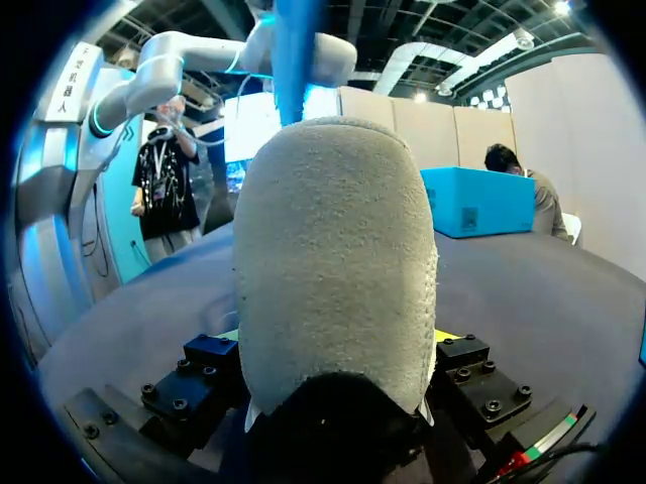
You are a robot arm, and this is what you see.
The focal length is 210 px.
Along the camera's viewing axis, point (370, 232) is 6 cm out.
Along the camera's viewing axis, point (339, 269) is 6 cm out.
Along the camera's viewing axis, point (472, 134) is 189 cm out.
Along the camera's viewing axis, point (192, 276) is 28 cm out.
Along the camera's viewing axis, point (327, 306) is 6 cm out.
